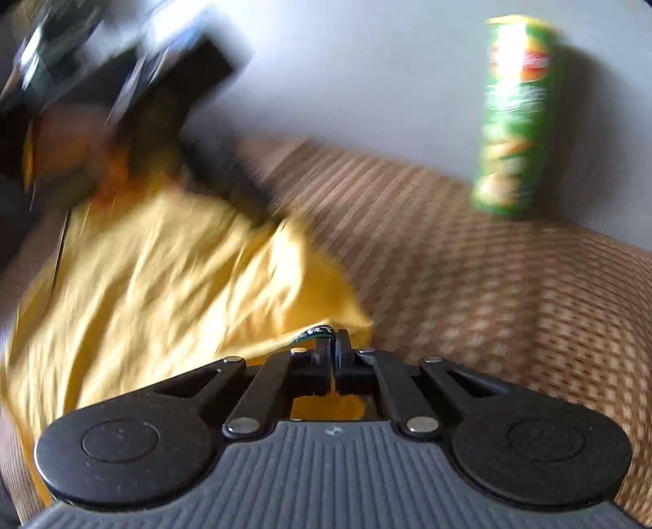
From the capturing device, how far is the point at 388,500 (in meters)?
0.039

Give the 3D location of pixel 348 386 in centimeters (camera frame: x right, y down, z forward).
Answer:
(0.5, 3.6, 9.4)

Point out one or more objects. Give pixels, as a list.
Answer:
- yellow garment (163, 280)

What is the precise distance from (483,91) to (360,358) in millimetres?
361

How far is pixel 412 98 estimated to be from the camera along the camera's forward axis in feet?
1.133

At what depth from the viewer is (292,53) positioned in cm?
38.2

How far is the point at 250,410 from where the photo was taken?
0.063 meters

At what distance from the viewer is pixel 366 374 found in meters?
0.093

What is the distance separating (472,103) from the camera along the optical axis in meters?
0.306

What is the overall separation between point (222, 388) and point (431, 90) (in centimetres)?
40.1

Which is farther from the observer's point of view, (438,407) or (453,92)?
(453,92)

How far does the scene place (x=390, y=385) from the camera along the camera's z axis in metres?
0.075

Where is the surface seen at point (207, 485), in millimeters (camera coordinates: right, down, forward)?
(-22, 36, 40)

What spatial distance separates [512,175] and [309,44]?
1.130 feet

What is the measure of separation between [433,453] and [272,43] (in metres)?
0.545

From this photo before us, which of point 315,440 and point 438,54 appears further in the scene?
point 438,54

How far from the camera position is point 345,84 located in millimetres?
379
